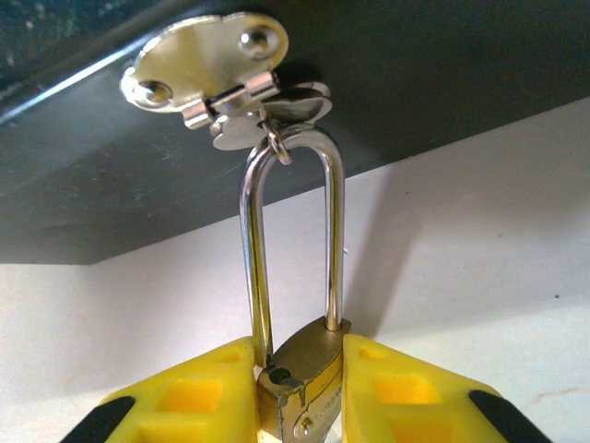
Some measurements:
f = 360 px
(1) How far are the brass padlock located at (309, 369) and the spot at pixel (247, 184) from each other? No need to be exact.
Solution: 5 cm
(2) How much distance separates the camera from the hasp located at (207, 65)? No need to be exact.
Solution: 5 cm
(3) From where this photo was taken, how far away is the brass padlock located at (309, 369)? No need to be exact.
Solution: 8 cm
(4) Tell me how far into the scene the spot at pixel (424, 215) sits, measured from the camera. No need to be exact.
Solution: 11 cm
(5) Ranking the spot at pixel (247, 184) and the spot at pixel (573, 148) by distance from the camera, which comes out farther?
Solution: the spot at pixel (573, 148)
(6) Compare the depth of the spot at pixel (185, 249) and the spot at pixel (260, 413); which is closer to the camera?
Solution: the spot at pixel (260, 413)
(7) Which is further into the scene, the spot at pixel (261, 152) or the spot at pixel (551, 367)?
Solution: the spot at pixel (551, 367)
